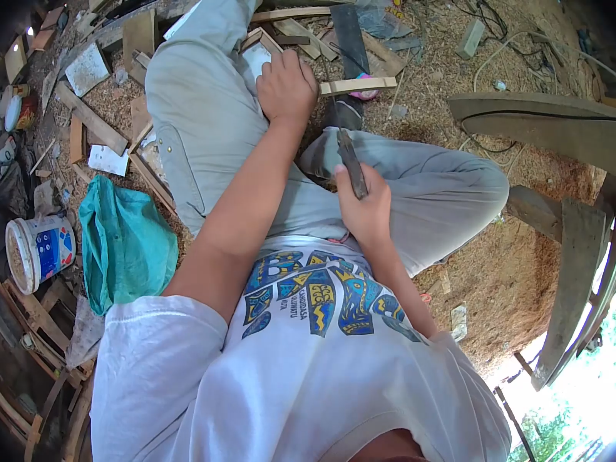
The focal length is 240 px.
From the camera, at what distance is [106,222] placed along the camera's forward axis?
0.502 m

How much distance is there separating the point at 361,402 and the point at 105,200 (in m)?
0.786

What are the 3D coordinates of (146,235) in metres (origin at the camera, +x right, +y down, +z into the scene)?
(-0.496, 0.010, 0.604)

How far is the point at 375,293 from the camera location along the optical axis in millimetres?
275

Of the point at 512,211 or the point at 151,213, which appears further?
the point at 512,211

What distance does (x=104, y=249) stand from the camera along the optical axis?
44.7cm

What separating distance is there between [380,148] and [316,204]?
0.236 m

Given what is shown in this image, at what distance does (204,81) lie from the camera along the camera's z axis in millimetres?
273

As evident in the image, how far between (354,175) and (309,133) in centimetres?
37.5

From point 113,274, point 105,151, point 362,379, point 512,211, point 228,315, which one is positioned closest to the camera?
point 362,379

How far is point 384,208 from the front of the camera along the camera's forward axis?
12.90 inches

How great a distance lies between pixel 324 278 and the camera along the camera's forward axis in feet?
0.773

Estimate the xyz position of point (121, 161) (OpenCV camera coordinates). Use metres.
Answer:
(-0.605, -0.231, 0.566)

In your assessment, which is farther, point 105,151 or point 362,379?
point 105,151

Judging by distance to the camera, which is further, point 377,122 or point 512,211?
point 512,211

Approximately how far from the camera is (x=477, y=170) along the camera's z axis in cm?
37.9

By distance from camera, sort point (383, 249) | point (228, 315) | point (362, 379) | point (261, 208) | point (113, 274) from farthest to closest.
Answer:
1. point (113, 274)
2. point (383, 249)
3. point (261, 208)
4. point (228, 315)
5. point (362, 379)

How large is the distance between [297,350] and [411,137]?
706mm

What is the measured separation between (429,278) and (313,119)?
0.738 metres

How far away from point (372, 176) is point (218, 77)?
0.923ft

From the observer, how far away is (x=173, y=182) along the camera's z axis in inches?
12.88

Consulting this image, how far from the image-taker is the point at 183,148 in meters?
0.298

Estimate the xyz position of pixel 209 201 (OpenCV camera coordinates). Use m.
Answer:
(-0.152, -0.047, 0.342)
